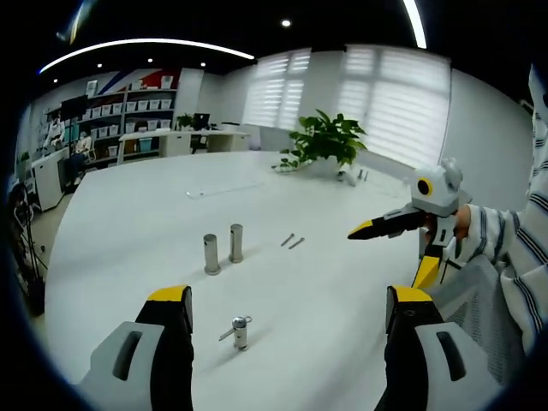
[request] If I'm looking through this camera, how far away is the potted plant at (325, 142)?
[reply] 853 mm or so.
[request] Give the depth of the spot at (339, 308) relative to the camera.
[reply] That's 236 mm.
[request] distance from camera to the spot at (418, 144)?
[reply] Roughly 1744 mm.
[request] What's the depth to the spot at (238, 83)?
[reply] It's 3847 mm away.
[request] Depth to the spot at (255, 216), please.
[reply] That's 444 mm.
